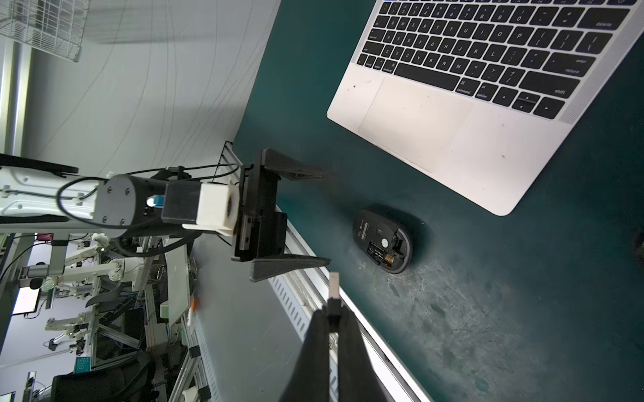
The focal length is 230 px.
Operator: Tell me how far it is between the silver laptop seen at (x=470, y=84) and the black mouse seen at (x=381, y=236).
Robot: approximately 7.6 inches
Operator: Depth to the silver laptop, please.
Robot: approximately 10.2 inches
Operator: For this image, determine the depth of the black mouse.
Robot: approximately 11.3 inches
Operator: From the image, estimate how long the black mouse really is.
Robot: approximately 3.6 inches
